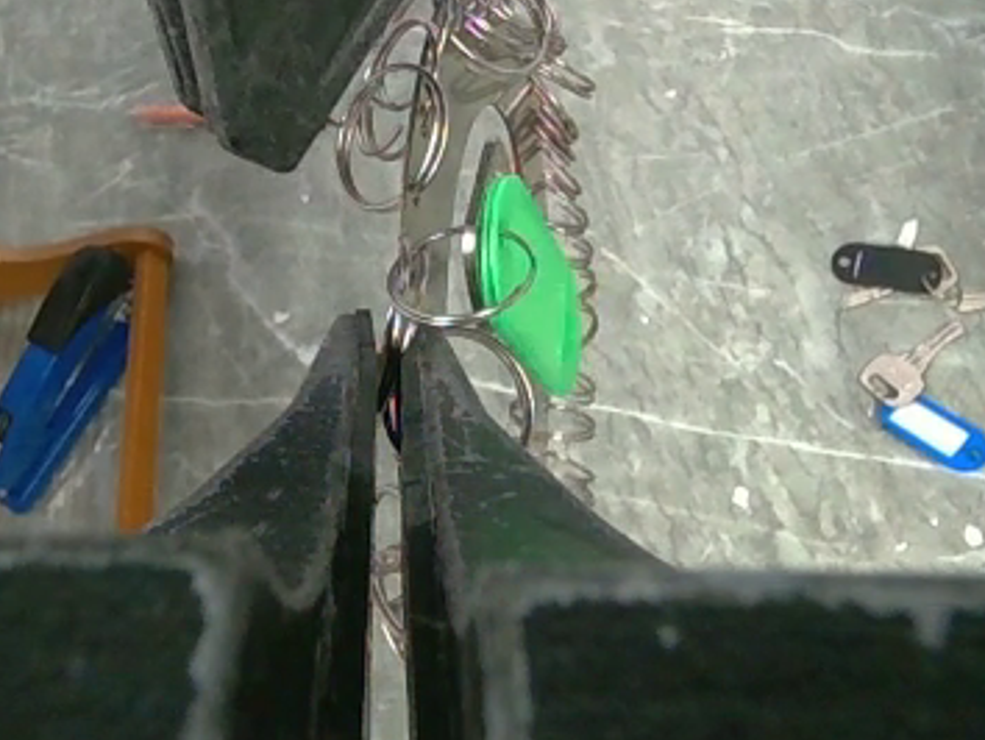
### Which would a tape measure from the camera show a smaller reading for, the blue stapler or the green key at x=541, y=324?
the green key

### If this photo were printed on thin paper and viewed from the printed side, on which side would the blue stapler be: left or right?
left

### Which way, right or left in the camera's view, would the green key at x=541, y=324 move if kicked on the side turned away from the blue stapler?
left

